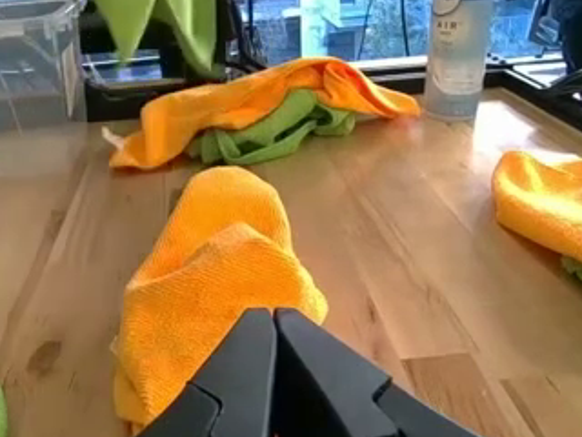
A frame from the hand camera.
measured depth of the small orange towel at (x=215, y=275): 29.3 centimetres
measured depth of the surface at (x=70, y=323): 35.5 centimetres
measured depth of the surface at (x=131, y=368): 26.9 centimetres
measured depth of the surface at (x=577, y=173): 49.7 centimetres
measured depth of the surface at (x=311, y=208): 48.7 centimetres
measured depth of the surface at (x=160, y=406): 24.4 centimetres
